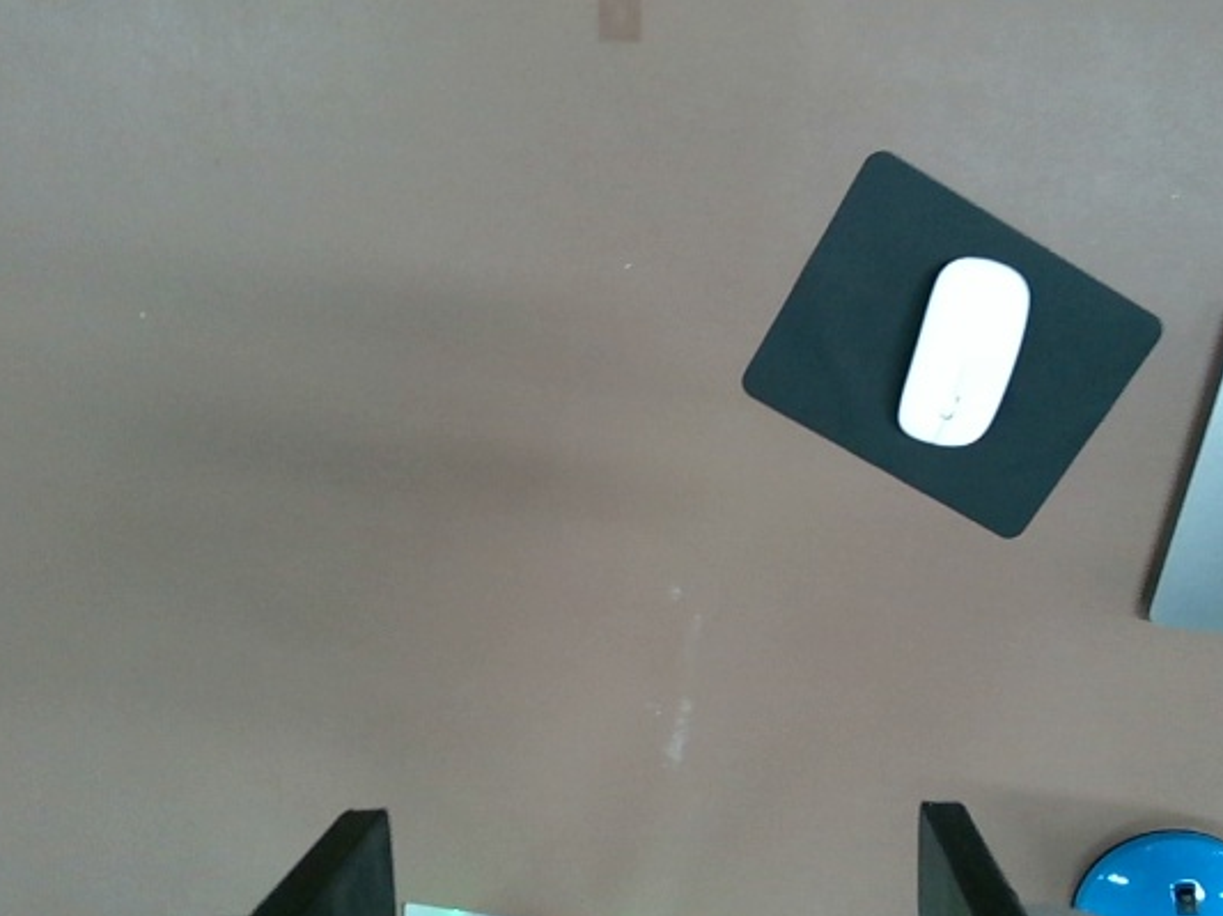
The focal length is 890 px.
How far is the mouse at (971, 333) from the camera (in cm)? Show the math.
Actual size ≈ 11.4 cm
Edge pixels: (938, 444), (994, 259)
Size in the image = √((994 − 938)² + (444 − 259)²) = 193 px
Distance = focal length × actual size ÷ size in the image = 890 × 11.4 ÷ 193 = 52.6 cm
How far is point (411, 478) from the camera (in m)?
0.58
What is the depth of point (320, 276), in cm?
54.6
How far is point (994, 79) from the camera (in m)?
0.50
